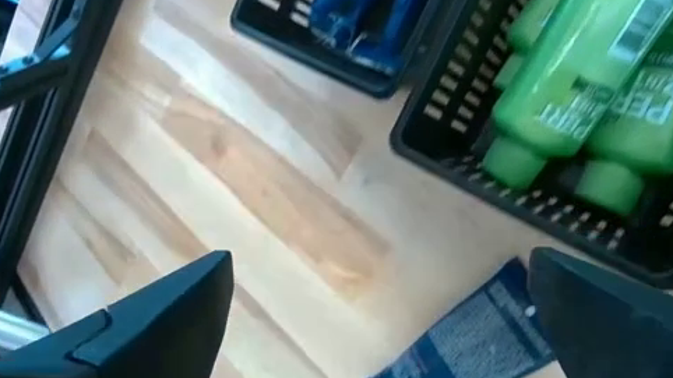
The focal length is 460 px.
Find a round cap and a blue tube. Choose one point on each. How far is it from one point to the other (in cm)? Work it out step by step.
Round cap: pixel (609, 187), depth ≈ 17.3 cm
Blue tube: pixel (482, 348), depth ≈ 20.8 cm
Difference across the image ≈ 8.2 cm
Depth difference = 20.8 − 17.3 = 3.5 cm
Total distance = √(difference across the image² + depth difference²) = √(8.2² + 3.5²) = 8.9 cm
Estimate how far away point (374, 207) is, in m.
0.26
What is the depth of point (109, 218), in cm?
38.4
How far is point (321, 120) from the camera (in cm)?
27.7
